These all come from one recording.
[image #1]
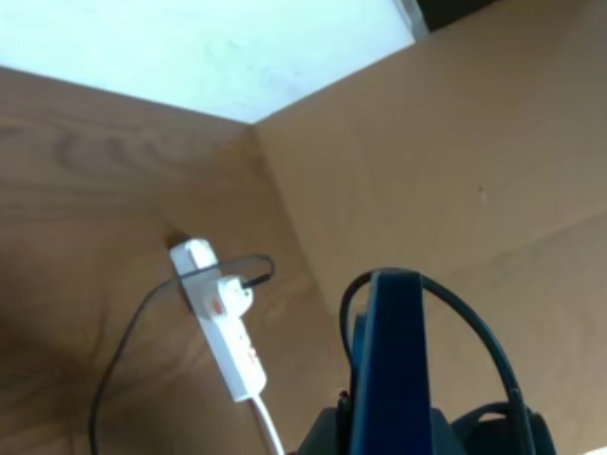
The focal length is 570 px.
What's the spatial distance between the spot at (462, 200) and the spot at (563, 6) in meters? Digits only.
0.367
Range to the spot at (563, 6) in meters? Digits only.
0.898
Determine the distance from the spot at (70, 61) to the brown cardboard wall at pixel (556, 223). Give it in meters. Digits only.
0.757
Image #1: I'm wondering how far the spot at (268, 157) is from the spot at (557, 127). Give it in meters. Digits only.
0.539
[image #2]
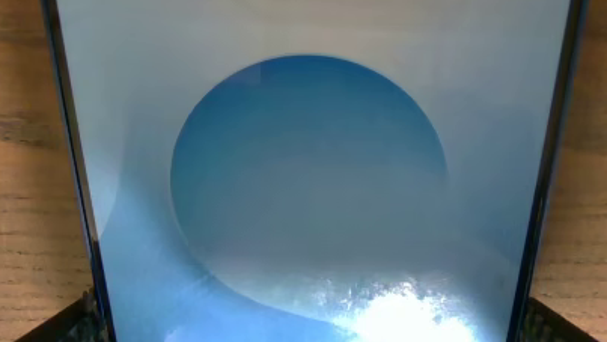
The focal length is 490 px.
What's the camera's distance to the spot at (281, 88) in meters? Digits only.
0.073
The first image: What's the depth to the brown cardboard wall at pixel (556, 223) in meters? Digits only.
0.929
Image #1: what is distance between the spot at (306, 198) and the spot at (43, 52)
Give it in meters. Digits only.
0.582
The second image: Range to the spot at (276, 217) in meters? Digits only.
0.081
